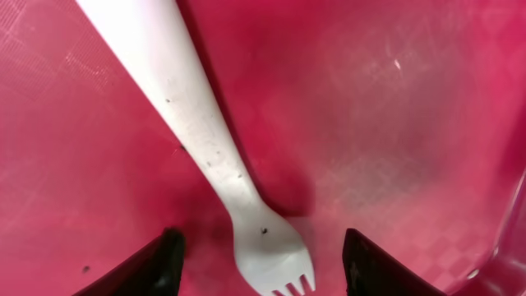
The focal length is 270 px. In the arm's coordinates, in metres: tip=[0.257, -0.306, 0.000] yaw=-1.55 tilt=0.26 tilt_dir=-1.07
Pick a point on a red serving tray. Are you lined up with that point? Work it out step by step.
Red serving tray: at (394, 123)
Going straight down, the gripper lands at: (261, 243)
Error right in the image ~ 0.054 m
Error up in the image ~ 0.039 m
Image right, in the arm's axes = (cos(yaw), sin(yaw)) = (cos(-1.55), sin(-1.55)) = (0.021, -1.000)
Image up, in the arm's axes = (-sin(yaw), cos(yaw)) = (1.000, 0.021)
Move = error right * image right + error up * image up = 0.054 * (0.021, -1.000) + 0.039 * (1.000, 0.021) = (0.040, -0.053) m
New position = tip + move = (0.257, -0.306) + (0.040, -0.053) = (0.297, -0.359) m
Distance to move = sqrt(0.040**2 + (-0.053)**2) = 0.066 m
Lined up (within 0.02 m)? 0.066 >= 0.02, so no
